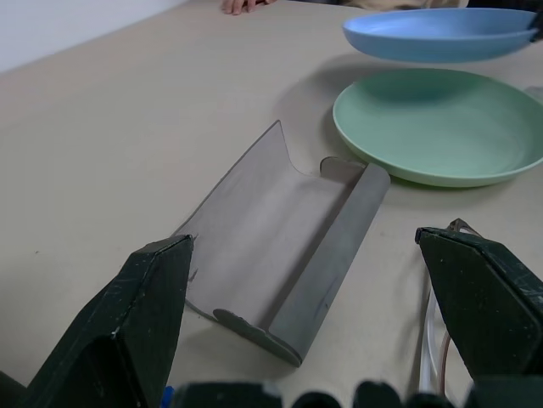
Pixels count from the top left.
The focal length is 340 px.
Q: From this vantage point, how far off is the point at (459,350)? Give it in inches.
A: 3.3 inches
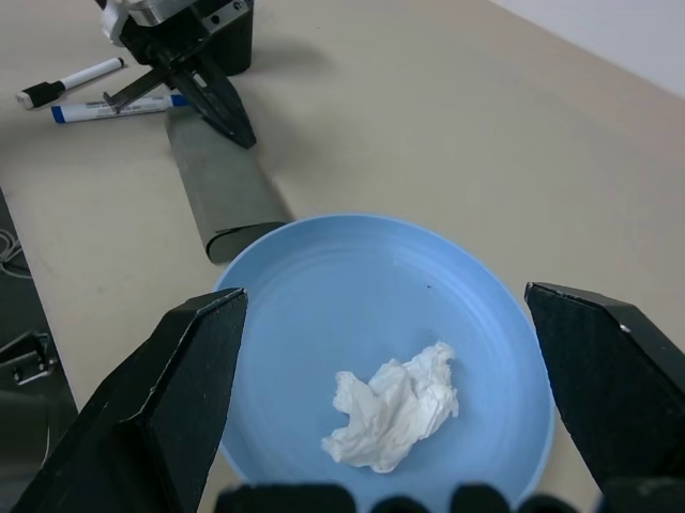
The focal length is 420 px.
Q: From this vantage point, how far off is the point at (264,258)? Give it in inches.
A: 10.0 inches
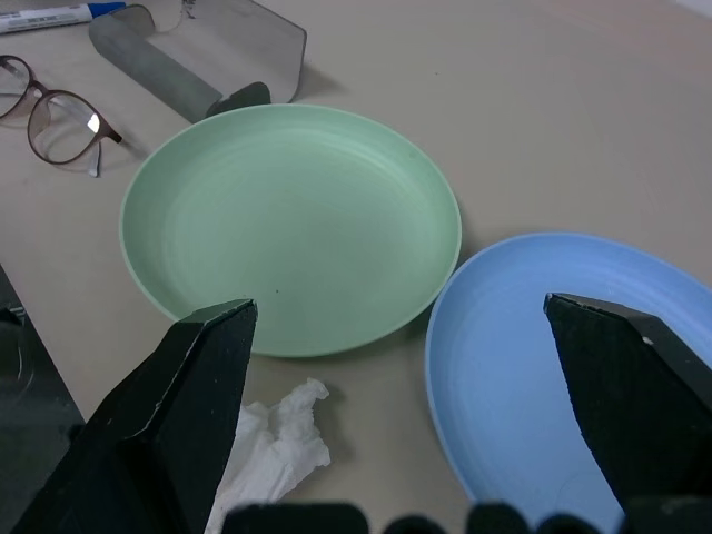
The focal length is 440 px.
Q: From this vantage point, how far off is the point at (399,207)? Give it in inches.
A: 10.9 inches
